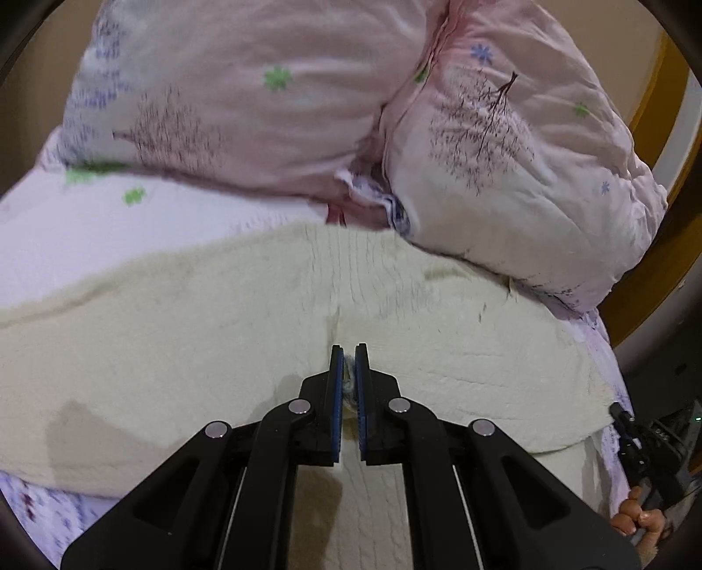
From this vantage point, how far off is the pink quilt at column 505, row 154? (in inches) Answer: Maybe 8.2 inches.
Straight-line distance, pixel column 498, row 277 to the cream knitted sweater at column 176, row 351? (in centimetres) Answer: I get 35.3 centimetres.
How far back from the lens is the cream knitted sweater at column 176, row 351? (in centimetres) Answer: Around 12.3 centimetres.
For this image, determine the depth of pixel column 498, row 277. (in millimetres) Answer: About 318 millimetres from the camera.
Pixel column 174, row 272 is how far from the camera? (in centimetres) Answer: Close to 15.1 centimetres.
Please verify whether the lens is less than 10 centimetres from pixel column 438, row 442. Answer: Yep.
